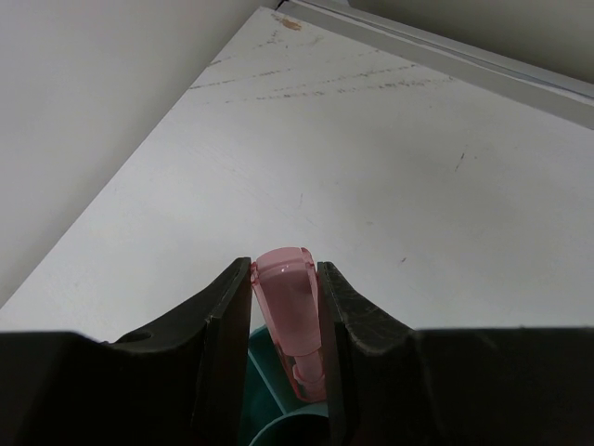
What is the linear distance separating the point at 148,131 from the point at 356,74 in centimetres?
24.3

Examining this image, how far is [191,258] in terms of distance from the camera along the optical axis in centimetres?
32.9

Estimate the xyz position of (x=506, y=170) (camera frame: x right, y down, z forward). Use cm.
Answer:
(15.5, -4.3, 27.0)

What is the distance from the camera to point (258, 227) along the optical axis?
319 millimetres

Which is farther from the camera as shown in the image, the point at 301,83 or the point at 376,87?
the point at 301,83

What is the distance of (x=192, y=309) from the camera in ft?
0.303

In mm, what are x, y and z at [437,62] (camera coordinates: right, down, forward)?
(124, -149, 324)

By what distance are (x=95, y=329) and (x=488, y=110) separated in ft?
1.295

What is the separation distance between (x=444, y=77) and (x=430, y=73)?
0.042 feet

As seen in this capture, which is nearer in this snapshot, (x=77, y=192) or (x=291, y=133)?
(x=291, y=133)

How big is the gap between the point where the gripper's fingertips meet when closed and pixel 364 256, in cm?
14.3

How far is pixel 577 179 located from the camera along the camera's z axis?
253 millimetres

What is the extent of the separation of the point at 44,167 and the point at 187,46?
197mm

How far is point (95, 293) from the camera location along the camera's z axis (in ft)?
1.149

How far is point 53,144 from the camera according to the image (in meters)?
0.353

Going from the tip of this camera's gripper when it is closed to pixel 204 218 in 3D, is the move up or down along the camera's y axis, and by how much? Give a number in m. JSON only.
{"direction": "up", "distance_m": 0.025}

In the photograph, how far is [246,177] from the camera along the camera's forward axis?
1.122ft

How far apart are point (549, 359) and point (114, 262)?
38.4 centimetres

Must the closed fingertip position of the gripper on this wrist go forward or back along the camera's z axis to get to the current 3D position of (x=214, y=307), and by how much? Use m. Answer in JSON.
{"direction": "back", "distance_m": 0.055}

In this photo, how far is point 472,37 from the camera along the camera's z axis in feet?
1.177

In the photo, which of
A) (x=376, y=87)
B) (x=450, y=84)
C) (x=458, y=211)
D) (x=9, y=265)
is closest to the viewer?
(x=458, y=211)

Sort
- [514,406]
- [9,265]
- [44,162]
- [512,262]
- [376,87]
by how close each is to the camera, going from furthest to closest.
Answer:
[9,265] > [44,162] > [376,87] > [512,262] > [514,406]

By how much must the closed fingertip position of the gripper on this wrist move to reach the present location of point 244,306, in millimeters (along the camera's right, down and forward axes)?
(-11, 7, -39)

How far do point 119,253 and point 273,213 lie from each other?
165mm

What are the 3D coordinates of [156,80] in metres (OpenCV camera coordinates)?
(-0.157, -0.162, 0.395)

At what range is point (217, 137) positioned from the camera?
37.0 cm
